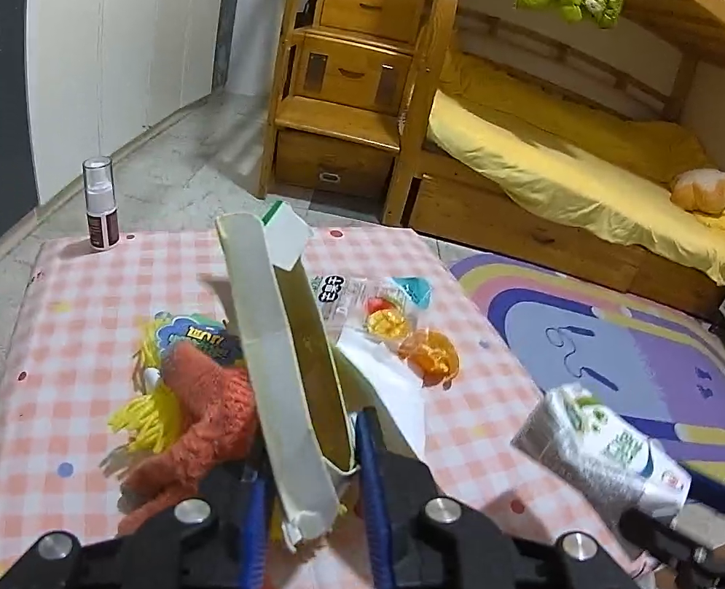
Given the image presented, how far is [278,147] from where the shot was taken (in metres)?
1.485

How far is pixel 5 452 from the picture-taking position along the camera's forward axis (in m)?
0.222

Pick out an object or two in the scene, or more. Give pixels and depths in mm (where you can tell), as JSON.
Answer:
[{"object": "narrow open-ended medicine box", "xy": [283, 368], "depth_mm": 95}, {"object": "checked tablecloth", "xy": [84, 412], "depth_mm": 266}, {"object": "spray bottle", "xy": [99, 204], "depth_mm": 387}, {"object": "orange knitted toy", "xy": [201, 419]}]

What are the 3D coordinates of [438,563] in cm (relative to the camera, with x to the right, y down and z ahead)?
(1.4, 4.6, 6.7)

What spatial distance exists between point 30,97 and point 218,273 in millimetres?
1023

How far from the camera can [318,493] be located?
91mm

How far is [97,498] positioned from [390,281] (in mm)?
318

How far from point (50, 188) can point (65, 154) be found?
0.411ft

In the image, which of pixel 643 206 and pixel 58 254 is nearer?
pixel 58 254

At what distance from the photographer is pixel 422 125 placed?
1.314 m

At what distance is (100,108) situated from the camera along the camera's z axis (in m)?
1.272

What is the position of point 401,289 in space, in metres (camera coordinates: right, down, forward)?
(0.037, -0.005, 0.424)

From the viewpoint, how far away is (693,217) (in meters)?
1.733

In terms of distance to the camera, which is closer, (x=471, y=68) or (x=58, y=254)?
(x=58, y=254)

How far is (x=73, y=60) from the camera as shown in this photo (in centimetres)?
102.3

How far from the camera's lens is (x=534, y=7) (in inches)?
45.93

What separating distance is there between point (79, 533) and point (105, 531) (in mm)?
17

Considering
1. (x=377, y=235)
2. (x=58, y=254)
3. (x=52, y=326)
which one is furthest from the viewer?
(x=377, y=235)
